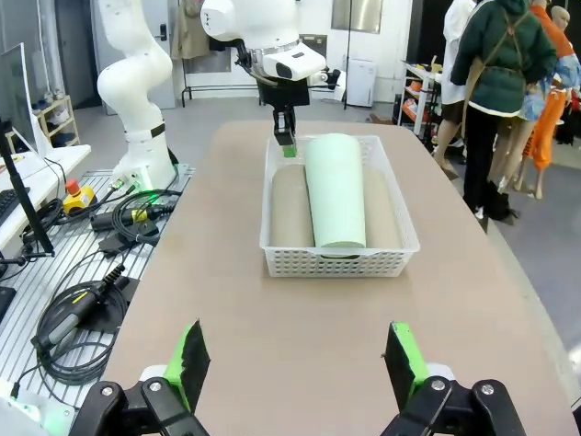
Input: What's the additional depth of the spot at pixel (x=228, y=198) compared with the spot at pixel (x=349, y=408)?
Output: 32.4 cm
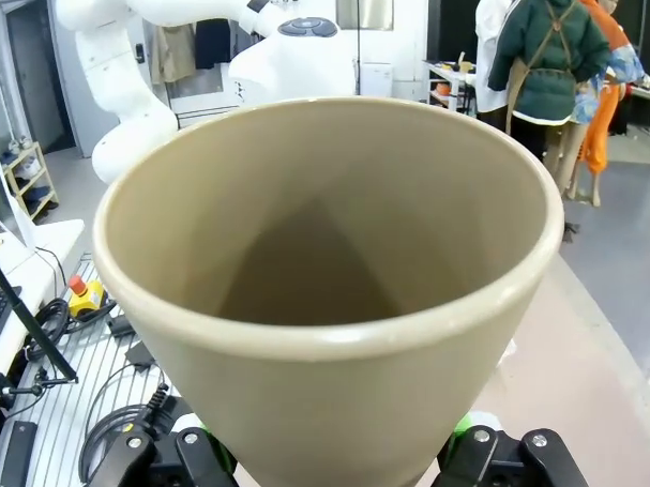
Input: What's the additional depth of the spot at pixel (x=570, y=284) compared with the spot at pixel (x=478, y=437)?
Output: 170.4 cm
